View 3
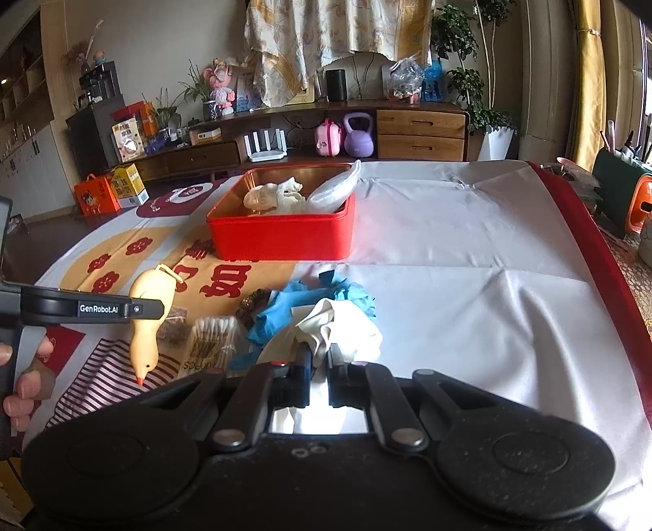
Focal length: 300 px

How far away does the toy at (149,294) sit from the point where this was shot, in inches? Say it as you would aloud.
Ten inches.
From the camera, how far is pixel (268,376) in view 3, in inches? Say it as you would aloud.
Three inches.
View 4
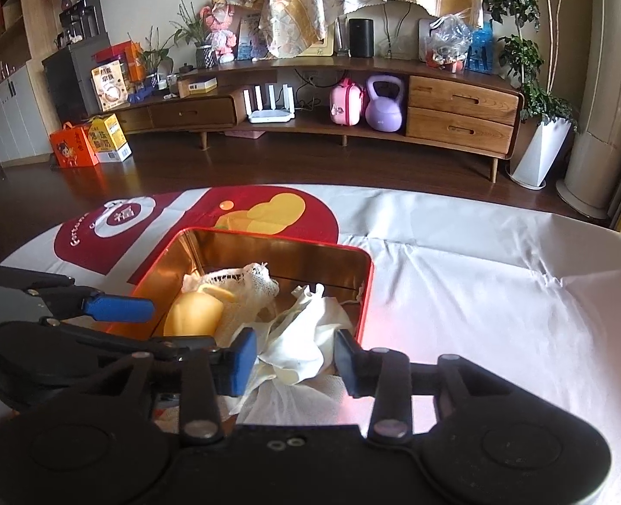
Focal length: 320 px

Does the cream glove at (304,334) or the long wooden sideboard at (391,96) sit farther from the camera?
The long wooden sideboard.
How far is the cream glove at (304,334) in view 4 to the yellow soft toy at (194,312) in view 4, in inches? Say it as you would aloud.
Four inches.
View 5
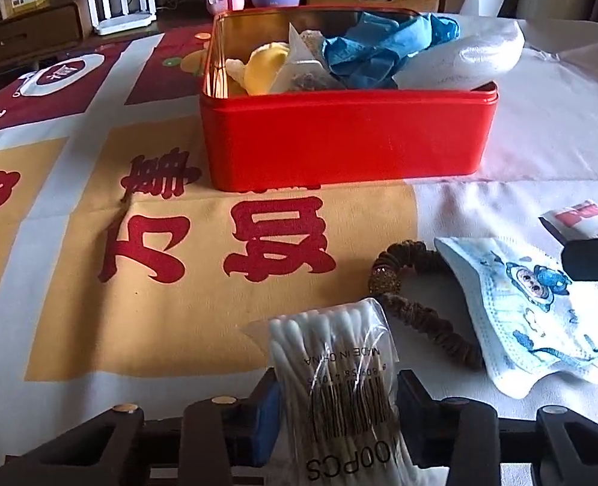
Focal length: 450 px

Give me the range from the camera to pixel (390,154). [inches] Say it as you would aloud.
Ten inches.
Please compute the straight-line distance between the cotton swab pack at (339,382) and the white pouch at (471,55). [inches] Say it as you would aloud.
Eight inches.
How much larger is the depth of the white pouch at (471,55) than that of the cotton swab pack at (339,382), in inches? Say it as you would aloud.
Four inches.
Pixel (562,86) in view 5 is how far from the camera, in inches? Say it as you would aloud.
Sixteen inches.
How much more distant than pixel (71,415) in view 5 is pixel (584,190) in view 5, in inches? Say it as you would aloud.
Four inches.
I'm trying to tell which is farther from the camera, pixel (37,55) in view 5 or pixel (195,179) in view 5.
Pixel (37,55) in view 5.
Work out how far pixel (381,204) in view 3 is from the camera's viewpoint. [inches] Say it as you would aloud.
Eighteen inches.
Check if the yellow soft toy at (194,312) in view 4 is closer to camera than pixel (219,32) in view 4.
Yes.
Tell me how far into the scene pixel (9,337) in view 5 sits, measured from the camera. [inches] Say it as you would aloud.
Eight inches.
